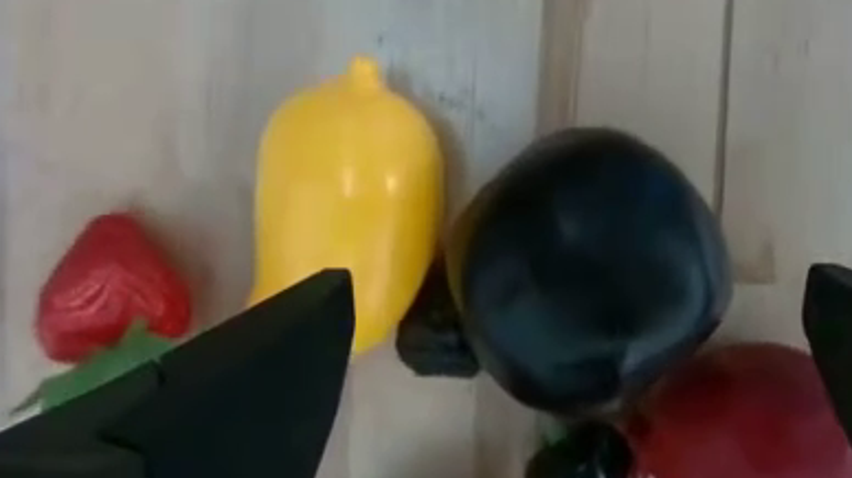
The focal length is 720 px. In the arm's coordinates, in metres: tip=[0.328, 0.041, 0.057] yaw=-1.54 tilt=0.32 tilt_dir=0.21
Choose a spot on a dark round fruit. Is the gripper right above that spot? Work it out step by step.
Dark round fruit: at (585, 297)
Where the gripper would land: (592, 287)
Gap right in the image ~ -0.001 m
Gap up in the image ~ -0.002 m
Image right, in the arm's axes = (cos(yaw), sin(yaw)) = (cos(-1.54), sin(-1.54)) = (0.031, -1.000)
Image up, in the arm's axes = (-sin(yaw), cos(yaw)) = (1.000, 0.031)
Move = gap right * image right + gap up * image up = -0.001 * (0.031, -1.000) + (-0.002) * (1.000, 0.031) = (-0.002, 0.001) m
Goal = tip + move = (0.328, 0.041) + (-0.002, 0.001) = (0.326, 0.042) m
Length of the move = sqrt((-0.002)**2 + 0.001**2) = 0.002 m
Lined up (within 0.02 m)? 0.002 < 0.02, so yes
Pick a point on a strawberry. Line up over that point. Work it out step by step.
Strawberry: at (106, 281)
Where the gripper would land: (592, 287)
Gap right in the image ~ -0.107 m
Gap up in the image ~ -0.006 m
Image right, in the arm's axes = (cos(yaw), sin(yaw)) = (cos(-1.54), sin(-1.54)) = (0.031, -1.000)
Image up, in the arm's axes = (-sin(yaw), cos(yaw)) = (1.000, 0.031)
Move = gap right * image right + gap up * image up = -0.107 * (0.031, -1.000) + (-0.006) * (1.000, 0.031) = (-0.009, 0.107) m
Goal = tip + move = (0.328, 0.041) + (-0.009, 0.107) = (0.319, 0.148) m
Length of the move = sqrt((-0.009)**2 + 0.107**2) = 0.107 m
Lined up to begin with (within 0.02 m)? 0.107 >= 0.02, so no
